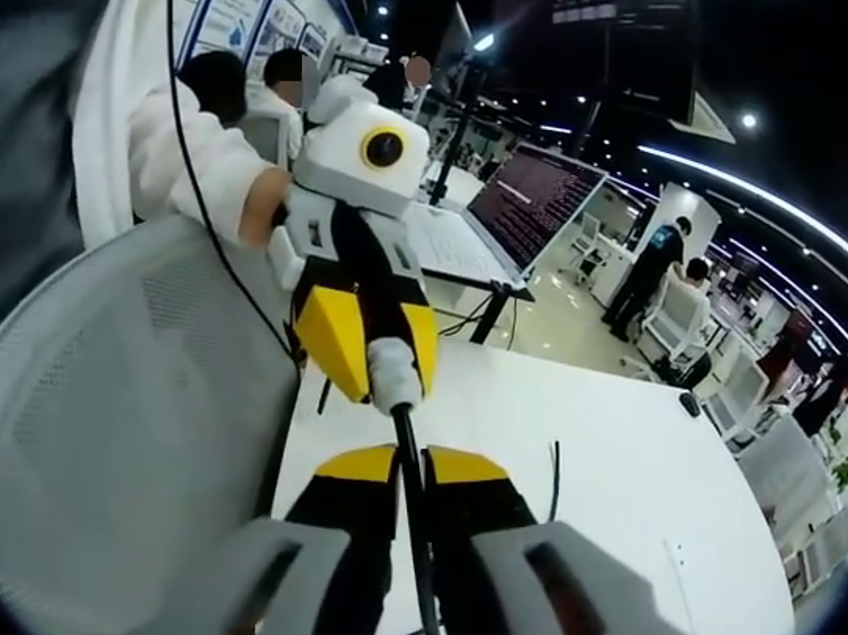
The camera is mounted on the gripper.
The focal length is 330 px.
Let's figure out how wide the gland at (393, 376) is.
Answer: About 0.019 m
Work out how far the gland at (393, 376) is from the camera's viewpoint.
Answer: About 0.123 m
